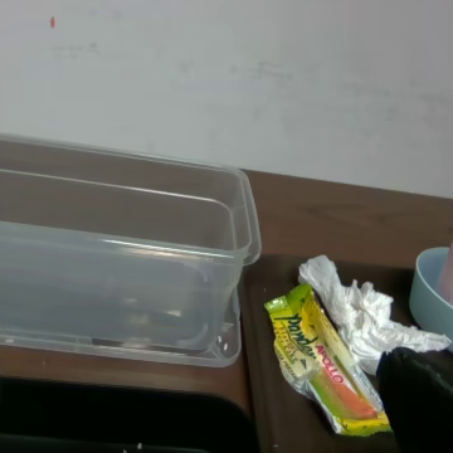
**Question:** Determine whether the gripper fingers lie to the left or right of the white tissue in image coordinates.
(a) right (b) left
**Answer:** (b)

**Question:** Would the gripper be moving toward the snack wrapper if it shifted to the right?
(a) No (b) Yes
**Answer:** (b)

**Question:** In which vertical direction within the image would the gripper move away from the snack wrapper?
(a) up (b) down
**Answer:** (a)

